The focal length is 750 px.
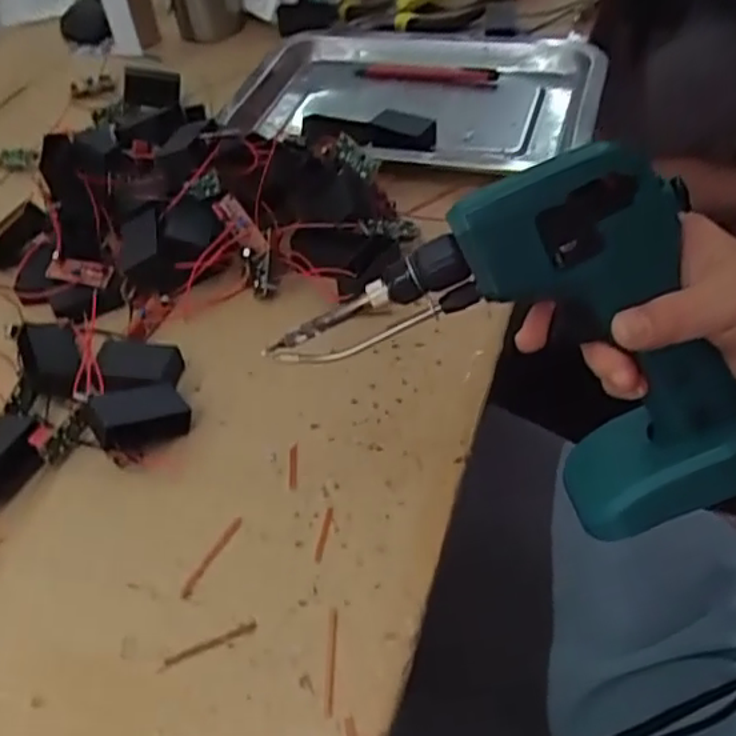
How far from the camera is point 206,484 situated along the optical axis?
1.322ft

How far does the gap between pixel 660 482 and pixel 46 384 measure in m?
0.343

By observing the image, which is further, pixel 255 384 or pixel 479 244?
pixel 255 384

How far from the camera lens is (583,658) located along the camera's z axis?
1.767 feet

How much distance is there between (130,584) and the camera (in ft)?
1.210

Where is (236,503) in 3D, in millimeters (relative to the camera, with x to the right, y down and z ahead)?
(-69, 71, 391)

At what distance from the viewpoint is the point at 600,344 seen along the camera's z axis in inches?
13.54

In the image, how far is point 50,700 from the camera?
0.332 m

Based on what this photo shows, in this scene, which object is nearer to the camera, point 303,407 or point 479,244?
point 479,244

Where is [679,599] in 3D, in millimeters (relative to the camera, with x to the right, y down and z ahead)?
(215, 160, 517)

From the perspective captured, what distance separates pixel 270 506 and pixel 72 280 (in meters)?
0.226

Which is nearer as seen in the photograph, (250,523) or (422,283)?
(422,283)

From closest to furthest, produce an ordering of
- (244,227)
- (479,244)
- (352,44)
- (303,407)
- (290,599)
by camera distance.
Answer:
(479,244) → (290,599) → (303,407) → (244,227) → (352,44)

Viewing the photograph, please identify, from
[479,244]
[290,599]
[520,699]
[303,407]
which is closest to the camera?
[479,244]

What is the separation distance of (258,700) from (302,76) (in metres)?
0.582

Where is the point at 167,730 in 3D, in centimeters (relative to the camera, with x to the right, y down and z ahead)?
(-8.6, 15.4, 31.8)

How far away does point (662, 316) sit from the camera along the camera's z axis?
0.317 metres

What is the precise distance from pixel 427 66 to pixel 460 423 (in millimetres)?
419

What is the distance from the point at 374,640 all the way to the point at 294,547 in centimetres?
6.4

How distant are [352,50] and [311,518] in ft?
1.650

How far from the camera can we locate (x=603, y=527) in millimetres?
358

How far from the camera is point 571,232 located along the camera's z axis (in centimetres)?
32.1

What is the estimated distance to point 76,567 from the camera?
377 millimetres
